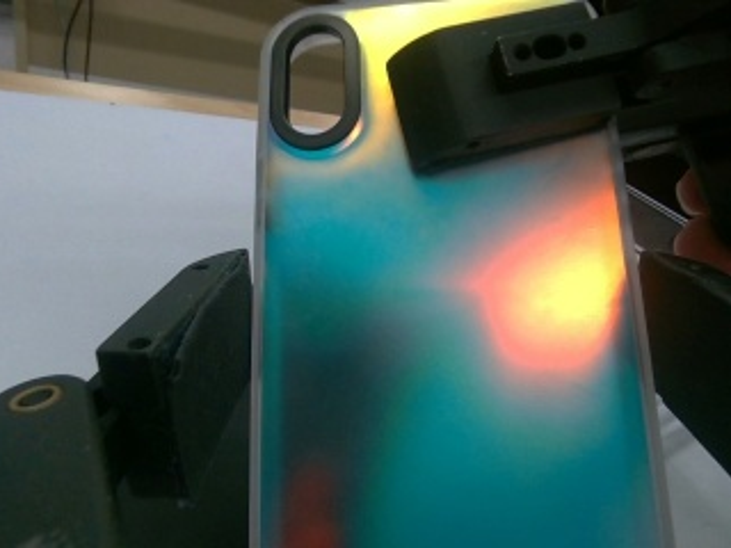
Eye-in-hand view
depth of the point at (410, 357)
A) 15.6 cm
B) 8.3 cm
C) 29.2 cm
B
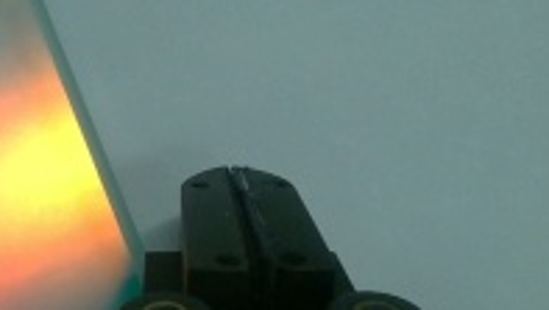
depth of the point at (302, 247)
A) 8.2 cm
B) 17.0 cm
A
